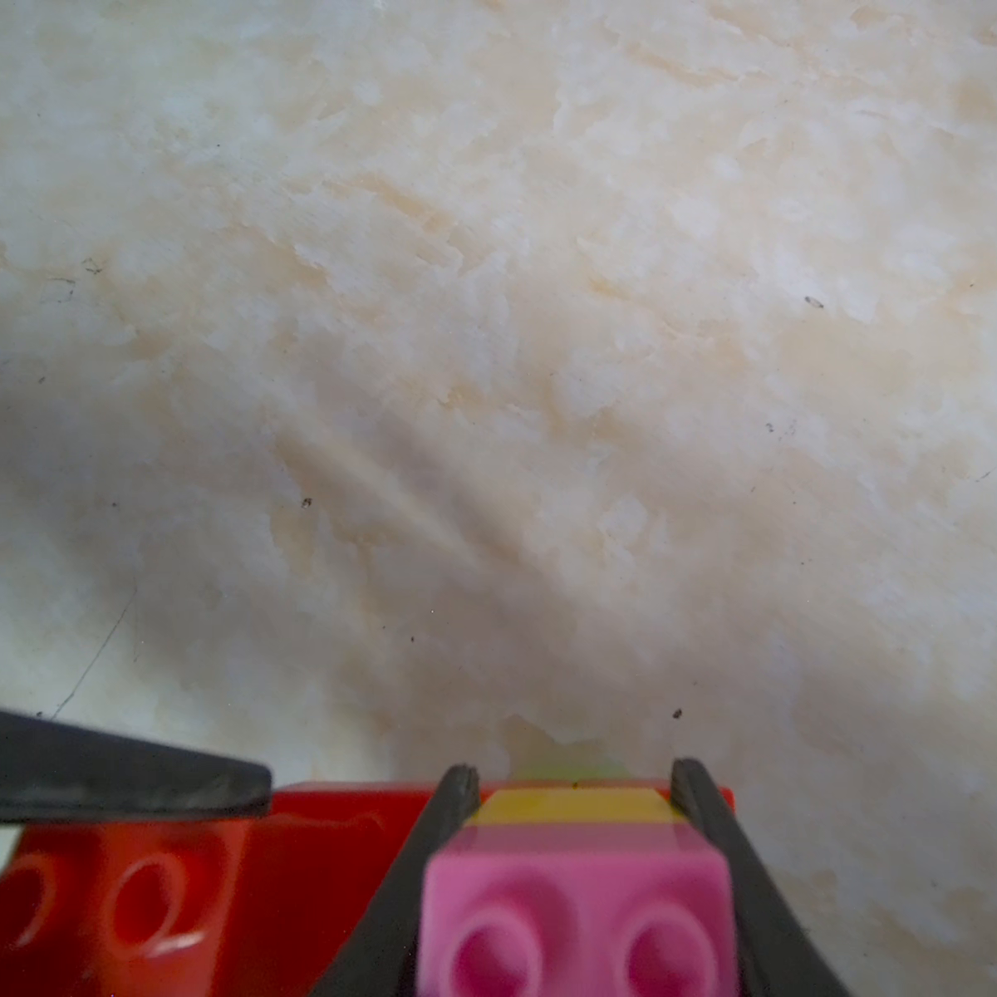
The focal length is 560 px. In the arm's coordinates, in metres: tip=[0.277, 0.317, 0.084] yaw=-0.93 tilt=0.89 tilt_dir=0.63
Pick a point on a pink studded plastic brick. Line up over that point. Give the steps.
Pink studded plastic brick: at (556, 908)
Where the gripper would land: (580, 798)
Error right in the image ≈ -0.002 m
Error up in the image ≈ -0.006 m
Image right, in the arm's axes = (cos(yaw), sin(yaw)) = (cos(-0.93), sin(-0.93)) = (0.598, -0.802)
Image up, in the arm's axes = (-sin(yaw), cos(yaw)) = (0.802, 0.598)
Move = error right × image right + error up × image up = -0.002 × (0.598, -0.802) + (-0.006) × (0.802, 0.598) = (-0.006, -0.002) m
New position = tip + move = (0.277, 0.317) + (-0.006, -0.002) = (0.271, 0.315) m
Distance to move = √((-0.006)² + (-0.002)²) = 0.006 m
Lined up to begin with (within 0.02 m)? 0.006 < 0.02, so yes
